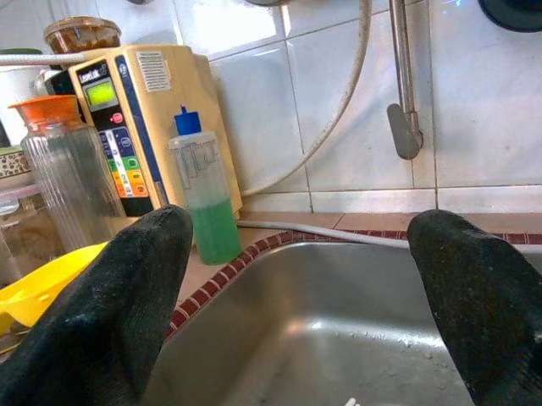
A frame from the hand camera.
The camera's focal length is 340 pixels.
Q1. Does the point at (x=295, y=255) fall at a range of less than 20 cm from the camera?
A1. no

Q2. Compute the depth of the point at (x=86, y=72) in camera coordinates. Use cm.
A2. around 44.5 cm

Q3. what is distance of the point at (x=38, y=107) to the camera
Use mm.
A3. around 412 mm

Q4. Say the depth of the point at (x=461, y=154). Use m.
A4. around 0.431 m

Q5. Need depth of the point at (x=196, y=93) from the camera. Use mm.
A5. around 481 mm

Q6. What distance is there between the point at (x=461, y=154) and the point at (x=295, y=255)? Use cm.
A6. around 25.7 cm

